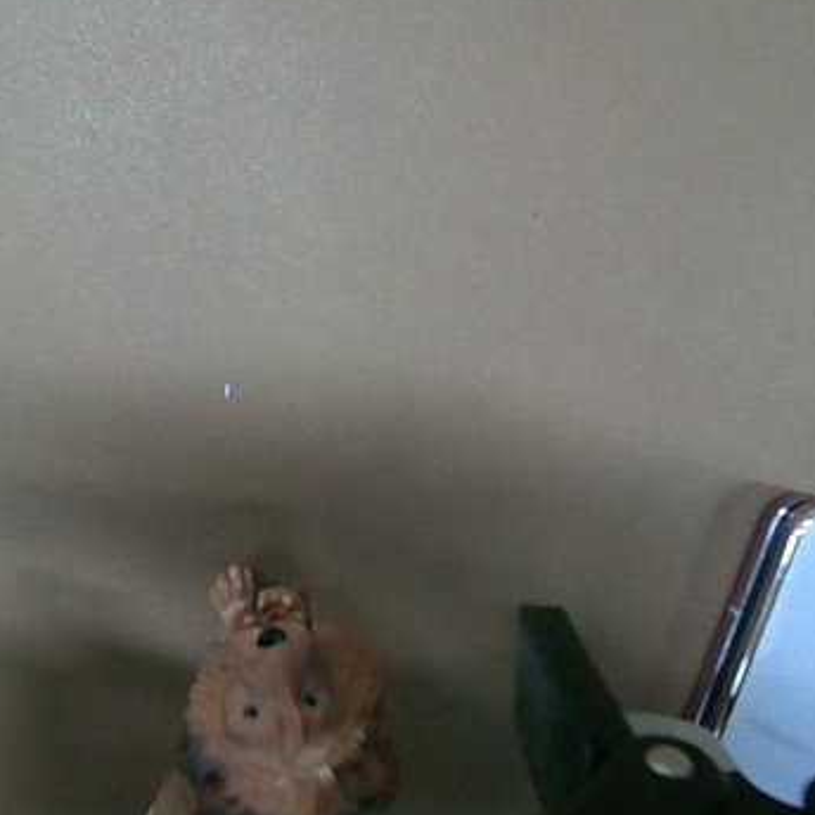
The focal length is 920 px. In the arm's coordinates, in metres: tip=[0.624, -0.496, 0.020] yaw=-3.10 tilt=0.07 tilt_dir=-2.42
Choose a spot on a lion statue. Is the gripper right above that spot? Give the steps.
Lion statue: at (266, 709)
Where the gripper would land: (250, 627)
Gap right in the picture ≈ 0.002 m
Gap up in the picture ≈ 0.006 m, after correcting for the viewing angle (in raw pixels, the point is below the landing spot)
Picture right, in the arm's axes = (cos(yaw), sin(yaw)) = (cos(-3.10), sin(-3.10)) = (-0.999, -0.042)
Picture up, in the arm's axes = (-sin(yaw), cos(yaw)) = (0.042, -0.999)
Move = gap right × picture right + gap up × picture up = 0.002 × (-0.999, -0.042) + 0.006 × (0.042, -0.999) = (-0.002, -0.006) m
Target = tip + move = (0.624, -0.496) + (-0.002, -0.006) = (0.622, -0.502) m
Distance to move = √((-0.002)² + (-0.006)²) = 0.006 m
Lined up (within 0.02 m)? 0.006 < 0.02, so yes
